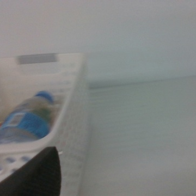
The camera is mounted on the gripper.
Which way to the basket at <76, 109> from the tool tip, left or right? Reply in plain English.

The basket at <76, 109>? left.

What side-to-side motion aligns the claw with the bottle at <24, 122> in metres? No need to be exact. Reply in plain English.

0.15 m to the left, roughly.

